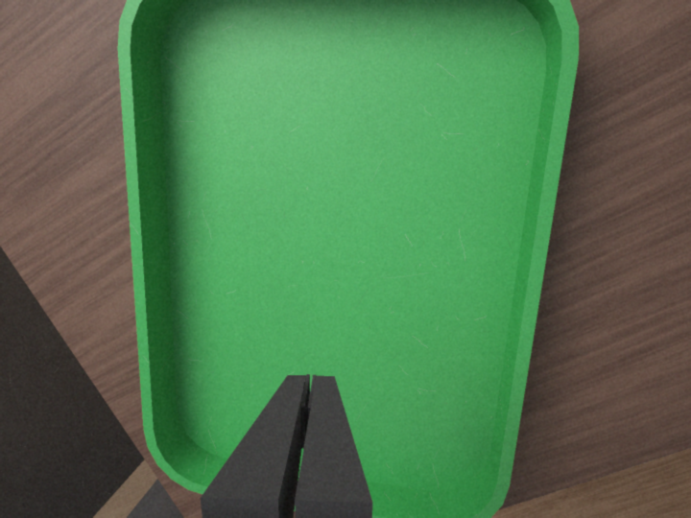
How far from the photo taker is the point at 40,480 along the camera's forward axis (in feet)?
1.83

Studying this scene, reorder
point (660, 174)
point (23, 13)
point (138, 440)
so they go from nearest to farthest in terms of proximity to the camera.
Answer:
point (660, 174) < point (23, 13) < point (138, 440)

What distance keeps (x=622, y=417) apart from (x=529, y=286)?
0.314 feet

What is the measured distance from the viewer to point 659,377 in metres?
0.22

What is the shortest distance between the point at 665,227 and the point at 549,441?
0.12m

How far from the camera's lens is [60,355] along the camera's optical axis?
25.92 inches

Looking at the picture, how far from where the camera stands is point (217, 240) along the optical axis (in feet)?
0.79

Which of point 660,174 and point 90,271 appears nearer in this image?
point 660,174

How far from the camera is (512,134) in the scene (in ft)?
0.67

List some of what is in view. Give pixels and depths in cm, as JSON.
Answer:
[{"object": "tray", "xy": [345, 225], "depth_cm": 22.6}]

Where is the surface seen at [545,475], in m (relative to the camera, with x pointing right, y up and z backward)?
(0.105, -0.113, -0.243)

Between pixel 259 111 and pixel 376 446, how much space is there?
0.602 feet

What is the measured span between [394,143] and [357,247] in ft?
0.17

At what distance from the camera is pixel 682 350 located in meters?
0.22

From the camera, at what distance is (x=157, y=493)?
50.5 cm

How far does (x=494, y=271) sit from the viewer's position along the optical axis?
0.719ft

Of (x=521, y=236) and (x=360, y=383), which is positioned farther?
(x=360, y=383)

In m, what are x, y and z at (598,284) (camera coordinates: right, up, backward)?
(0.117, -0.012, -0.216)
